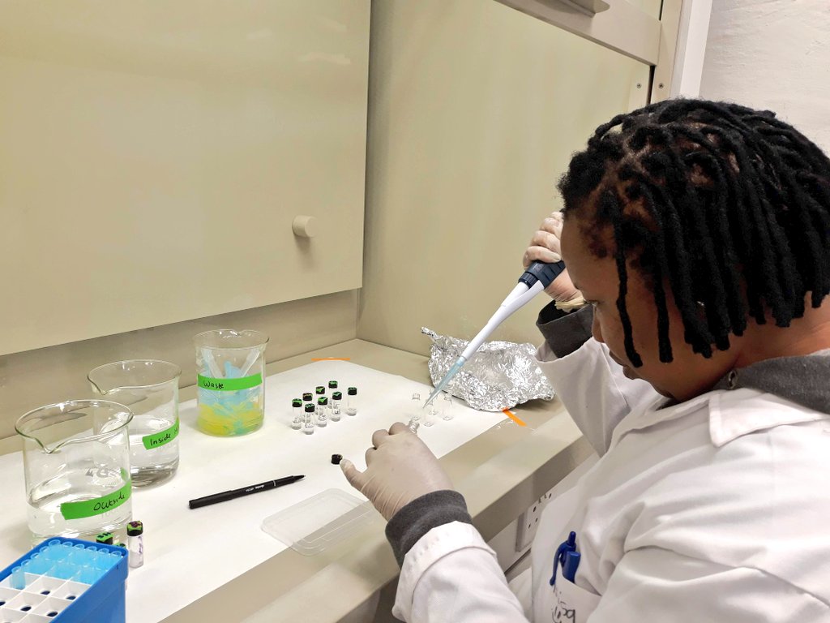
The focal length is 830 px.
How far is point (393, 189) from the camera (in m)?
1.349
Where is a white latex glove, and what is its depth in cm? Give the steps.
Pixel: (396, 470)
Opposite edges: (346, 479), (440, 465)
Span in the image = √((440 − 346)² + (479 − 465)²) = 95 px
True span ≈ 9.2 cm
Depth = focal length × true span / span in the image = 830 × 9.2 / 95 = 80.4 cm
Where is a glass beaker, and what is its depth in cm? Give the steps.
Pixel: (77, 469)
Opposite edges: (77, 401), (77, 537)
Span in the image = 537 − 401 = 136 px
True span ≈ 13.0 cm
Depth = focal length × true span / span in the image = 830 × 13.0 / 136 = 79.3 cm
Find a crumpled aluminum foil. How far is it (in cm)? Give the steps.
Pixel: (489, 372)
Opposite edges: (429, 357), (552, 388)
Span in the image = √((552 − 429)² + (388 − 357)²) = 127 px
True span ≈ 17.9 cm
Depth = focal length × true span / span in the image = 830 × 17.9 / 127 = 117.0 cm
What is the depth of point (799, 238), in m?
0.615
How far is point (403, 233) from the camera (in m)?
1.348
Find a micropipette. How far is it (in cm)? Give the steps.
Pixel: (505, 310)
Opposite edges: (423, 405), (554, 262)
Span in the image = √((554 − 423)² + (405 − 262)²) = 194 px
True span ≈ 22.6 cm
Depth = focal length × true span / span in the image = 830 × 22.6 / 194 = 96.7 cm
